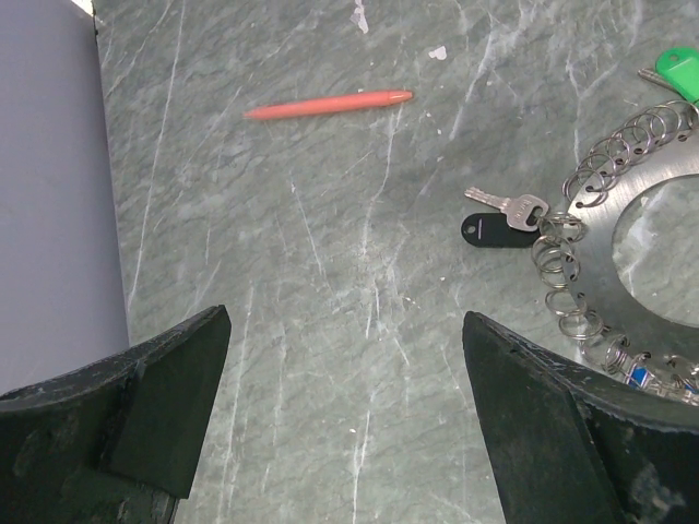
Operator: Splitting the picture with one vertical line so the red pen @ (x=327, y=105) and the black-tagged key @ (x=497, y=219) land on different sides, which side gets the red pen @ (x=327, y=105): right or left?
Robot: left
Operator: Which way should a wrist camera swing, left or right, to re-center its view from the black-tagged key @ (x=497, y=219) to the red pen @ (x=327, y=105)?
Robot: left
